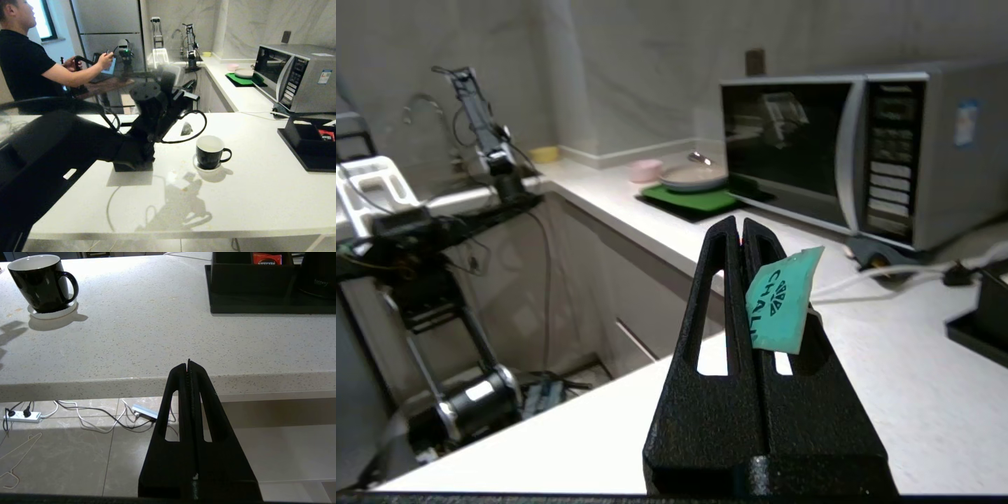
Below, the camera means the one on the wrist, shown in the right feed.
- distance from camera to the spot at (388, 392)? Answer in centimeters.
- 151.4 centimeters
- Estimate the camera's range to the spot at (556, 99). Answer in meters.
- 1.827 meters
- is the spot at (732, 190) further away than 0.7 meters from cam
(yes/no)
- yes
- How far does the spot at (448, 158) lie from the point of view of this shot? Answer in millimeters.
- 1896 millimeters
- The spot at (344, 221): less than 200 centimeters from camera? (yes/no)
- yes
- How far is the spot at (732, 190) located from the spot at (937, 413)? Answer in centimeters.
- 68.5 centimeters
